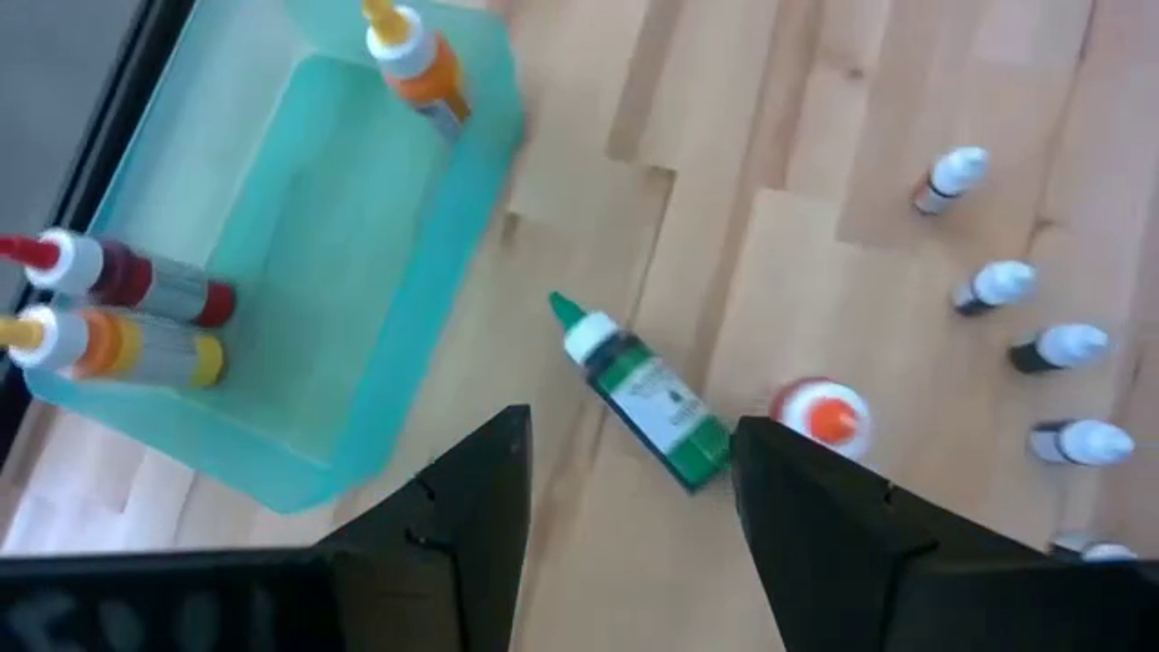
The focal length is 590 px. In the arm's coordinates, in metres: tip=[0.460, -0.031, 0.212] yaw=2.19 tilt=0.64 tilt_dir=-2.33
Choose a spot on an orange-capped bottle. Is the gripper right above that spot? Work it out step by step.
Orange-capped bottle: pixel (408, 47)
Spot straight below the gripper: (662, 473)
Offset right in the picture ≈ -0.099 m
Offset up in the picture ≈ 0.175 m
Picture right, in the arm's axes = (cos(yaw), sin(yaw)) = (cos(2.19), sin(2.19)) = (-0.580, 0.814)
Picture up, in the arm's axes = (-sin(yaw), cos(yaw)) = (-0.814, -0.580)
Move = offset right × picture right + offset up × picture up = -0.099 × (-0.580, 0.814) + 0.175 × (-0.814, -0.580) = (-0.085, -0.182) m
Target = tip + move = (0.460, -0.031) + (-0.085, -0.182) = (0.375, -0.213) m
Length of the move = √((-0.085)² + (-0.182)²) = 0.201 m
Lined up (within 0.02 m)? 0.201 ≥ 0.02, so no
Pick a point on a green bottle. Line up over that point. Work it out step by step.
Green bottle: pixel (649, 397)
Spot straight below the gripper: (662, 473)
Offset right in the picture ≈ -0.004 m
Offset up in the picture ≈ 0.032 m
Picture right, in the arm's axes = (cos(yaw), sin(yaw)) = (cos(2.19), sin(2.19)) = (-0.580, 0.814)
Picture up, in the arm's axes = (-sin(yaw), cos(yaw)) = (-0.814, -0.580)
Move = offset right × picture right + offset up × picture up = -0.004 × (-0.580, 0.814) + 0.032 × (-0.814, -0.580) = (-0.024, -0.022) m
Target = tip + move = (0.460, -0.031) + (-0.024, -0.022) = (0.436, -0.053) m
Length of the move = √((-0.024)² + (-0.022)²) = 0.033 m
Lined up before moving (within 0.02 m)? 0.033 ≥ 0.02, so no
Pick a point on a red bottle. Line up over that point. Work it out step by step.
Red bottle: pixel (82, 265)
Spot straight below the gripper: (662, 473)
Offset right in the picture ≈ -0.261 m
Offset up in the picture ≈ 0.092 m
Picture right, in the arm's axes = (cos(yaw), sin(yaw)) = (cos(2.19), sin(2.19)) = (-0.580, 0.814)
Picture up, in the arm's axes = (-sin(yaw), cos(yaw)) = (-0.814, -0.580)
Move = offset right × picture right + offset up × picture up = -0.261 × (-0.580, 0.814) + 0.092 × (-0.814, -0.580) = (0.076, -0.266) m
Target = tip + move = (0.460, -0.031) + (0.076, -0.266) = (0.536, -0.297) m
Length of the move = √(0.076² + (-0.266)²) = 0.277 m
Lined up before moving (within 0.02 m)? 0.277 ≥ 0.02, so no
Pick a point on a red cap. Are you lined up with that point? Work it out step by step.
Red cap: pixel (33, 252)
Spot straight below the gripper: (662, 473)
Offset right in the picture ≈ -0.270 m
Offset up in the picture ≈ 0.093 m
Picture right, in the arm's axes = (cos(yaw), sin(yaw)) = (cos(2.19), sin(2.19)) = (-0.580, 0.814)
Picture up, in the arm's axes = (-sin(yaw), cos(yaw)) = (-0.814, -0.580)
Move = offset right × picture right + offset up × picture up = -0.270 × (-0.580, 0.814) + 0.093 × (-0.814, -0.580) = (0.081, -0.274) m
Target = tip + move = (0.460, -0.031) + (0.081, -0.274) = (0.541, -0.305) m
Length of the move = √(0.081² + (-0.274)²) = 0.286 m
Lined up (within 0.02 m)? 0.286 ≥ 0.02, so no
